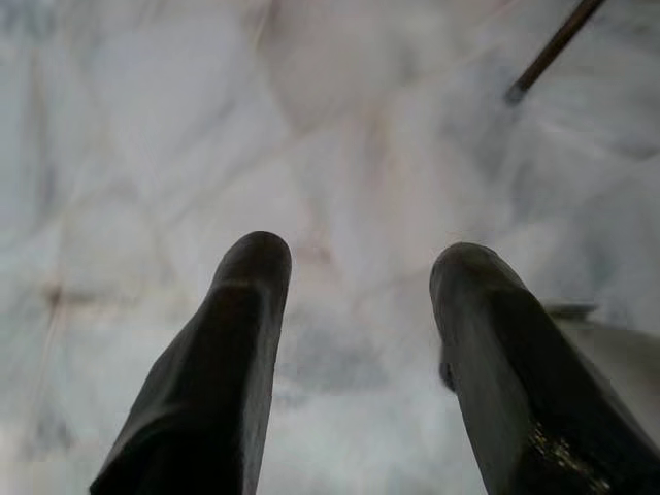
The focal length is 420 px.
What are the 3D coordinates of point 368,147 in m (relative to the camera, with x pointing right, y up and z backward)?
(0.058, 0.152, -0.650)

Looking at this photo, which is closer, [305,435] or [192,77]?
[305,435]

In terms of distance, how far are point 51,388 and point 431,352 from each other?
1.991 feet

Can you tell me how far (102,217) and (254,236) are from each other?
719 millimetres

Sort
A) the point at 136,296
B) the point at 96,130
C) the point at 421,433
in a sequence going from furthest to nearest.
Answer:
the point at 96,130 → the point at 136,296 → the point at 421,433

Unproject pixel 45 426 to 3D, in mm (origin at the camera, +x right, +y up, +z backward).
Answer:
(-456, -289, -671)

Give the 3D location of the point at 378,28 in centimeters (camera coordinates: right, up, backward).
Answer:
(8.3, 37.8, -72.5)

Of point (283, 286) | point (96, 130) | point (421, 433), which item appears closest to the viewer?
point (283, 286)

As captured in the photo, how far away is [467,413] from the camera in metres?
0.08

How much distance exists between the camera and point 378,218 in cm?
63.4

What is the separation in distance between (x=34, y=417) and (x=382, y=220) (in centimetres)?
63.9

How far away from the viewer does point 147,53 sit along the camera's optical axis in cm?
76.5

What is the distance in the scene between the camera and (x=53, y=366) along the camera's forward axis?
2.231 ft

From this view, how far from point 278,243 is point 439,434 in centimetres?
58.7

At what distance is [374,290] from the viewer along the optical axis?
2.055ft

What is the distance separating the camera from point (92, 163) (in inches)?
29.46

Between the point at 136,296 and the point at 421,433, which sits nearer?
the point at 421,433

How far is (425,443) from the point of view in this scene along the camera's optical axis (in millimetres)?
597

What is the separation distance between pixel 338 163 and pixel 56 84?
22.56 inches

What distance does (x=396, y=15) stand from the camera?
73.2cm

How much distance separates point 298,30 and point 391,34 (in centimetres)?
16.0

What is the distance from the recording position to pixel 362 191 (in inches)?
25.18

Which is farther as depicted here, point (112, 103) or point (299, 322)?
point (112, 103)
